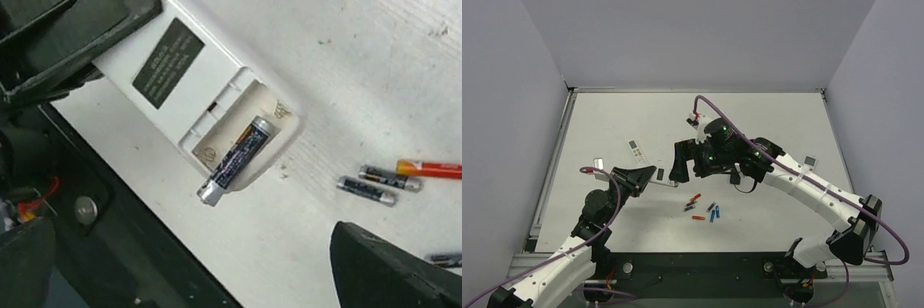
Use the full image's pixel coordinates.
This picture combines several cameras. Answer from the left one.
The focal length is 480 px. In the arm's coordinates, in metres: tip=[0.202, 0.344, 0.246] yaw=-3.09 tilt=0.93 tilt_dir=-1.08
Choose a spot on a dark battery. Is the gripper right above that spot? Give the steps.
Dark battery: at (236, 159)
Where the gripper would land: (349, 182)
Offset right in the picture ~ -0.008 m
Offset up in the picture ~ 0.021 m
Picture right, in the arm's axes = (cos(yaw), sin(yaw)) = (cos(-3.09), sin(-3.09)) = (-0.999, -0.052)
Picture up, in the arm's axes = (-sin(yaw), cos(yaw)) = (0.052, -0.999)
Move = offset right * picture right + offset up * picture up = -0.008 * (-0.999, -0.052) + 0.021 * (0.052, -0.999) = (0.009, -0.021) m
Target = tip + move = (0.202, 0.344) + (0.009, -0.021) = (0.211, 0.323) m
Length of the move = sqrt(0.009**2 + (-0.021)**2) = 0.023 m
Lined up (within 0.02 m)? 0.023 >= 0.02, so no
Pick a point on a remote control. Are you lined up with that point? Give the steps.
Remote control: at (196, 99)
Where the gripper would land: (349, 182)
Offset right in the picture ~ -0.024 m
Offset up in the picture ~ 0.046 m
Picture right, in the arm's axes = (cos(yaw), sin(yaw)) = (cos(-3.09), sin(-3.09)) = (-0.999, -0.052)
Picture up, in the arm's axes = (-sin(yaw), cos(yaw)) = (0.052, -0.999)
Move = offset right * picture right + offset up * picture up = -0.024 * (-0.999, -0.052) + 0.046 * (0.052, -0.999) = (0.026, -0.045) m
Target = tip + move = (0.202, 0.344) + (0.026, -0.045) = (0.228, 0.299) m
Length of the move = sqrt(0.026**2 + (-0.045)**2) = 0.052 m
Lined up (within 0.02 m)? 0.052 >= 0.02, so no
